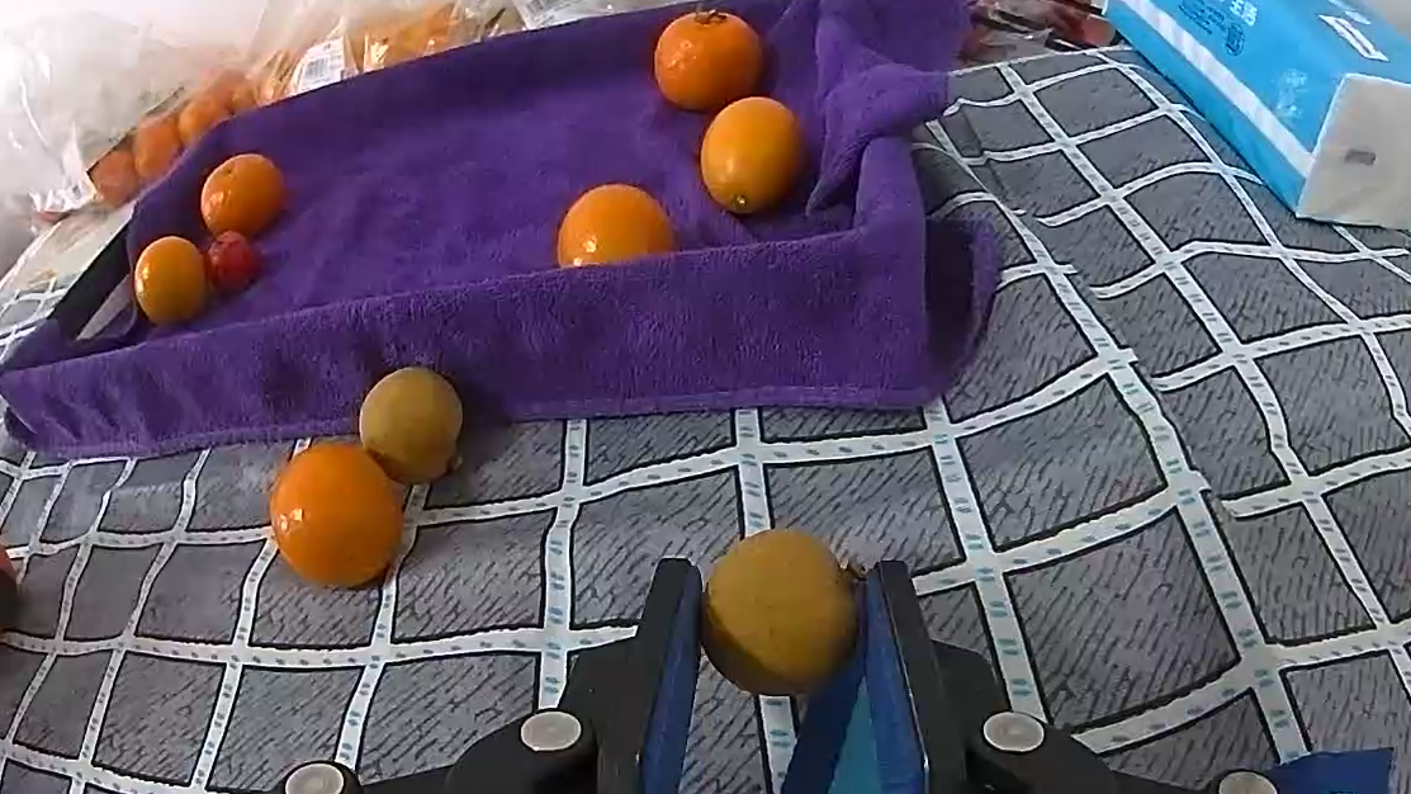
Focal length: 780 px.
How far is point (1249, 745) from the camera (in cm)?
10.2
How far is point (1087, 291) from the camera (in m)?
0.184
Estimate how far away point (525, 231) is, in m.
0.247
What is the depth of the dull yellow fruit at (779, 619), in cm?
11.7
